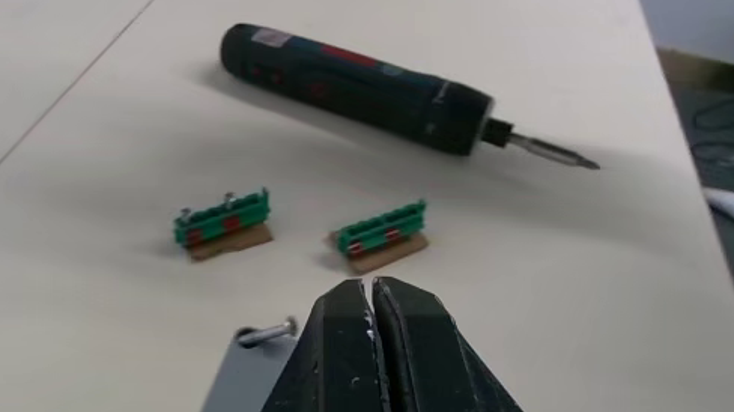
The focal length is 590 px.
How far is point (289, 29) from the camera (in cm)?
44.2
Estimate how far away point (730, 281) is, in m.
0.308
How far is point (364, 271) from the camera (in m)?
0.286
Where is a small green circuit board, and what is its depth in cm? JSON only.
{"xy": [373, 233], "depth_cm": 29.0}
